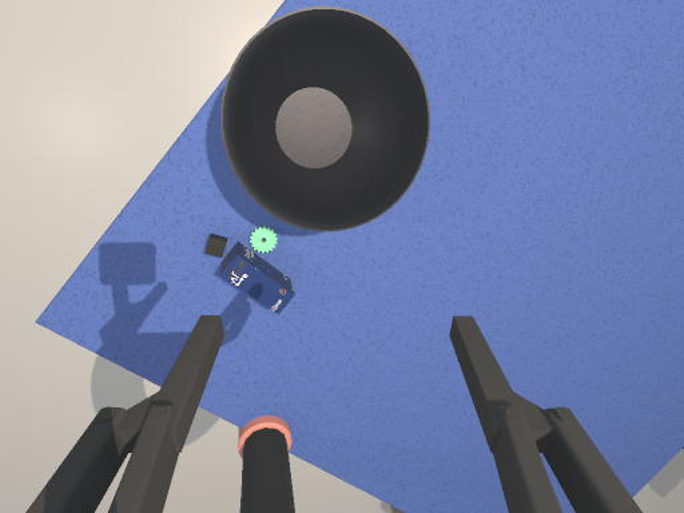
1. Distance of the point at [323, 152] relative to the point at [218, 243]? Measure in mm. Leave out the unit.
195
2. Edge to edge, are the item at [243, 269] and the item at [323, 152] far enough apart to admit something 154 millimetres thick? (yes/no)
No
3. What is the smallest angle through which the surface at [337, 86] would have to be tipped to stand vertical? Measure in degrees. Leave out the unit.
53
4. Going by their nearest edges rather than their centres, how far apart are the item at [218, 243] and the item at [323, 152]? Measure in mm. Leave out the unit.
99
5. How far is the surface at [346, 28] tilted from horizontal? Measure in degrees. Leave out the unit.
77
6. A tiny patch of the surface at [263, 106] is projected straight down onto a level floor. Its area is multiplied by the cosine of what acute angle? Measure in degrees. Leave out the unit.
42
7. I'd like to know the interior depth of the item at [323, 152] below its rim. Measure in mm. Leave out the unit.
116
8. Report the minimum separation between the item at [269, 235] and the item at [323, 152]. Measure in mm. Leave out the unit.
67
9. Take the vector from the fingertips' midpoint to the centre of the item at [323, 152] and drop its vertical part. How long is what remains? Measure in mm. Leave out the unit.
101
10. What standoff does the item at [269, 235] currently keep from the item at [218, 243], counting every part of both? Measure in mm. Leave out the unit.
31
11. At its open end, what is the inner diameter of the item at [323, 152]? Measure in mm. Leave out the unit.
231
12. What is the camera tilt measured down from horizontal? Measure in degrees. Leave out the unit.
68
